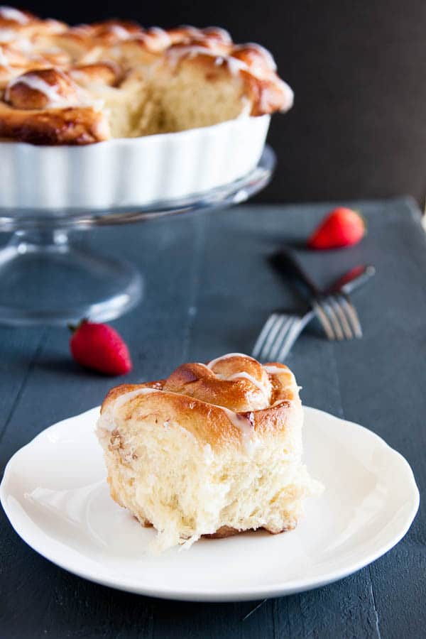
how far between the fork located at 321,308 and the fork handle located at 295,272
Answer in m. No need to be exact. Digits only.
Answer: 0.07
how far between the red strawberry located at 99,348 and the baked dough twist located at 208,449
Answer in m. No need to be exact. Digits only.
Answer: 0.20
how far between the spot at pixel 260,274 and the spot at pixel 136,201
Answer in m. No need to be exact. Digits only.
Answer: 0.15
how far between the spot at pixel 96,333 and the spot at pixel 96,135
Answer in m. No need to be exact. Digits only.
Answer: 0.11
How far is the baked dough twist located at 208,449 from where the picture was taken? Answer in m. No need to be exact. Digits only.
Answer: 0.55
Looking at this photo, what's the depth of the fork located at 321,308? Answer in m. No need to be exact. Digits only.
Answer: 0.81
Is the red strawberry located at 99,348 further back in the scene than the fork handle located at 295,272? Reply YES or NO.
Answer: NO
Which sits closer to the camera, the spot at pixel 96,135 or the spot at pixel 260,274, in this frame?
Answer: spot at pixel 96,135
